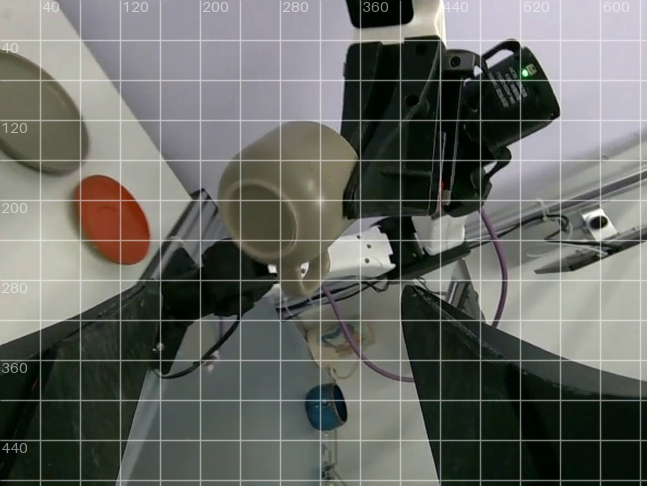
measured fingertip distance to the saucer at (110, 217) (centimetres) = 43.9
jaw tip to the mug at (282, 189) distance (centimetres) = 4.8
